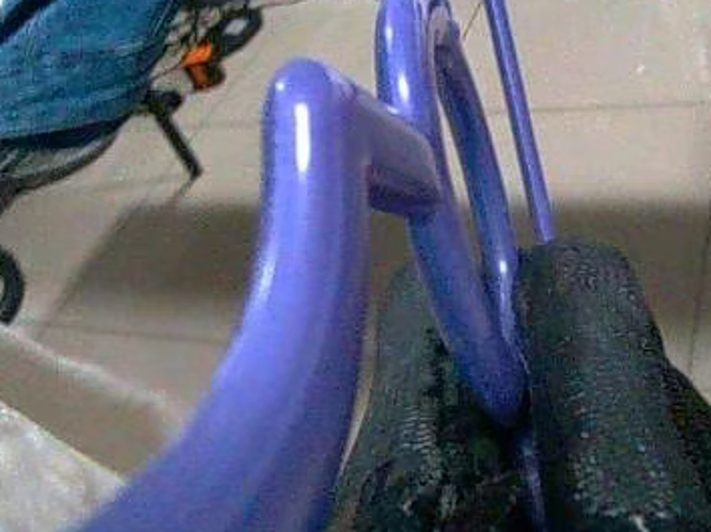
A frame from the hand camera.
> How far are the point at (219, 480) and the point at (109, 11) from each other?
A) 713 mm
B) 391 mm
B)
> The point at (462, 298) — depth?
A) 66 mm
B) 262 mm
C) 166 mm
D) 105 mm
A)
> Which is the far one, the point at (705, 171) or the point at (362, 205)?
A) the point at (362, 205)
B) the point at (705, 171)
B)
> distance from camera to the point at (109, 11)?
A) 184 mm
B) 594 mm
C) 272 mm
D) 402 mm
D)
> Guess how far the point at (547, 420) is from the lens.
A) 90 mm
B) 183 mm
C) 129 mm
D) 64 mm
D)
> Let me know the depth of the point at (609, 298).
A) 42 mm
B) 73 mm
B)
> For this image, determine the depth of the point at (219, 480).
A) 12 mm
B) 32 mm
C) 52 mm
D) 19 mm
C)
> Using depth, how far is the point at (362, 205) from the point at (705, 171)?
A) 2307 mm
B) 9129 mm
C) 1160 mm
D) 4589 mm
C)
